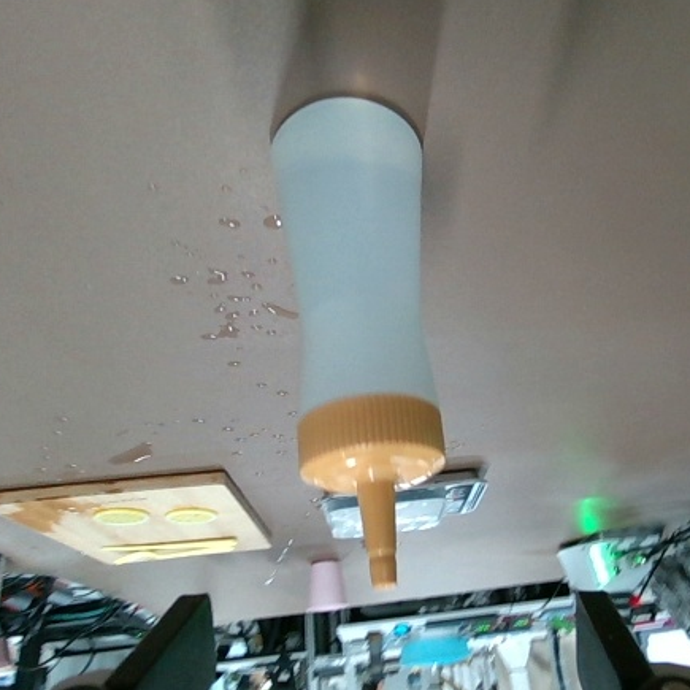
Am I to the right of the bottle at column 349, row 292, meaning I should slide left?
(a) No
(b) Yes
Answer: b
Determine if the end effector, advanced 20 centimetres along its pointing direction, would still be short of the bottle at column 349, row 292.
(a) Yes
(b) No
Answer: b
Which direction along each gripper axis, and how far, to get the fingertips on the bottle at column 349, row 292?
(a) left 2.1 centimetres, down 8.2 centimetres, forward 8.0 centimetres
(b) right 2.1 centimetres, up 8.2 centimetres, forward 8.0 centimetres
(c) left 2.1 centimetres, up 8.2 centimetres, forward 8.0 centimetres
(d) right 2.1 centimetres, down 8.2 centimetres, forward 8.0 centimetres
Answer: c
